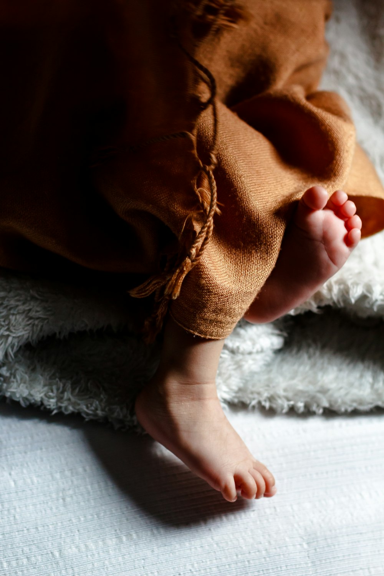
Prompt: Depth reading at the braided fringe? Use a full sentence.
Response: The estimated depth of the braided fringe from the camera is 35.6 centimetres.

